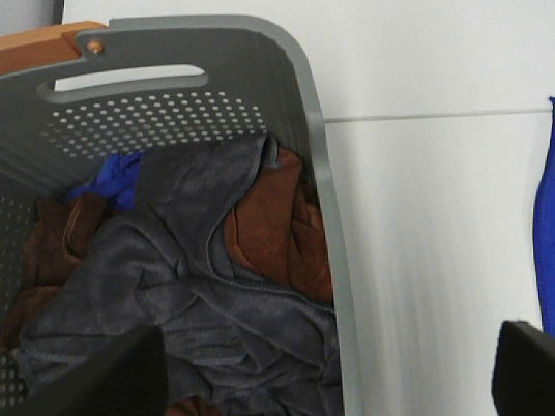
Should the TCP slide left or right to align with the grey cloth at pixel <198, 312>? Left
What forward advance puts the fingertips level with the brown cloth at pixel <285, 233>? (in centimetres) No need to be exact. Around 28 centimetres
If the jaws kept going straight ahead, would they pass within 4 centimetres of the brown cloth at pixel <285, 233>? No
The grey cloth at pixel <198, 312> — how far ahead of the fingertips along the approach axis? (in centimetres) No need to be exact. Around 25 centimetres
